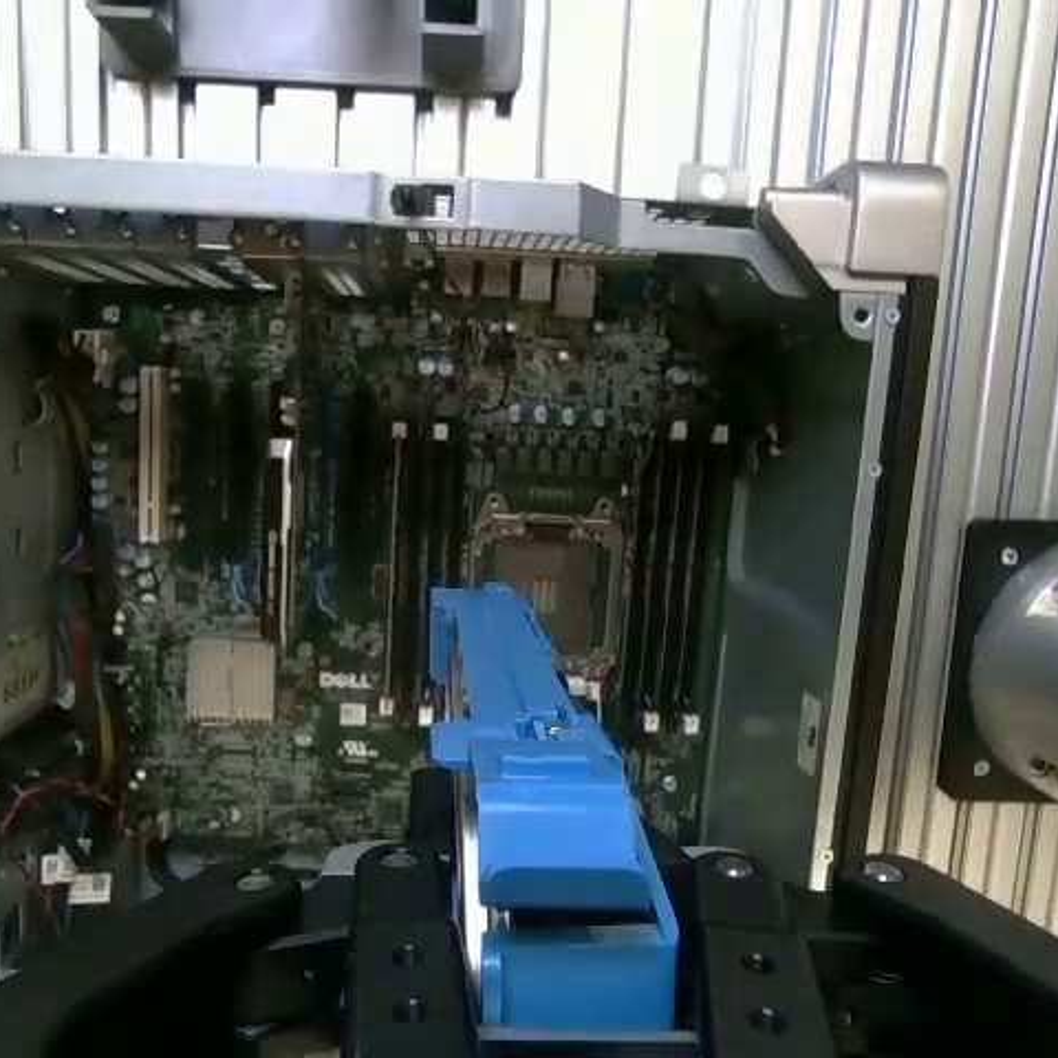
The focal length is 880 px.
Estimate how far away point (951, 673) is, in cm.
48.5
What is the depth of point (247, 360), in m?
0.435
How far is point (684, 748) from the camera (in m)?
0.465
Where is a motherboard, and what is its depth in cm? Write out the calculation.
Location: (276, 688)
Opposite edges: (111, 569), (721, 550)
Size in pixels = sqrt((721 - 111)**2 + (569 - 550)**2) = 610 px
Real size ~ 31.3 cm
Depth = focal length * real size / size in pixels = 880 * 31.3 / 610 = 45.2 cm
